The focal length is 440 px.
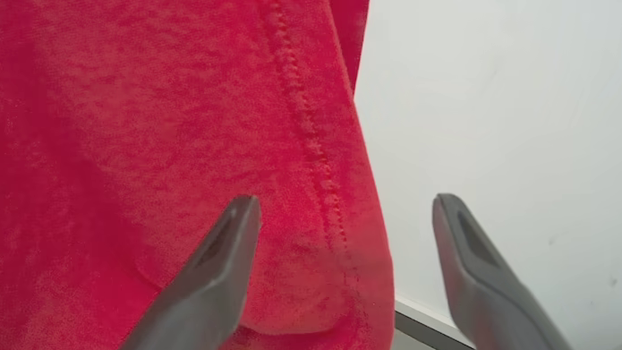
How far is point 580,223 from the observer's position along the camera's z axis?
531mm

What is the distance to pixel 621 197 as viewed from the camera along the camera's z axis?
494 millimetres

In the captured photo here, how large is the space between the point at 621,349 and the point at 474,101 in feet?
1.120

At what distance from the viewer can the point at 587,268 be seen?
1.773 ft

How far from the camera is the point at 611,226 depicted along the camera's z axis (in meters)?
0.509

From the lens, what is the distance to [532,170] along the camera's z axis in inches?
21.55

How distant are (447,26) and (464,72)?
0.203 feet

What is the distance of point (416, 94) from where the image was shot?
608 millimetres

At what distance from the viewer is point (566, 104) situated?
50.2cm

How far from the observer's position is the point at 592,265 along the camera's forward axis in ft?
1.755

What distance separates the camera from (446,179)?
0.618 meters

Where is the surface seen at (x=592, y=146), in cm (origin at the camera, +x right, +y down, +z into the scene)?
(34.6, -3.7, 49.8)

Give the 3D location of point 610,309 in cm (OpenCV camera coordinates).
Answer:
(41.0, 18.3, 53.8)

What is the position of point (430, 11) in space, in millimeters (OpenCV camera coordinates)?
(158, -215, 563)

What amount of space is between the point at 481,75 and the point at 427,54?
0.080 metres
